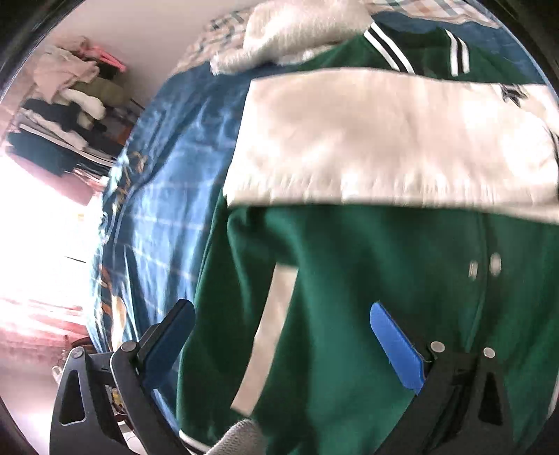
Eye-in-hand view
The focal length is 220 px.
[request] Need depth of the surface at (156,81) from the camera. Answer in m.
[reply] Around 1.081 meters.
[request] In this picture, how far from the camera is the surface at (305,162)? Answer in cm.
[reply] Around 19.6 centimeters.
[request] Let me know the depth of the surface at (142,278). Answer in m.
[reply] Around 0.298 meters.
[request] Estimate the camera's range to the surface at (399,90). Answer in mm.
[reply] Around 180 millimeters.
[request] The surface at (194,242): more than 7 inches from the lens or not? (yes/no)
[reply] Yes.
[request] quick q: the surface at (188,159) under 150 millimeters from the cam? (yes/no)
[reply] No.
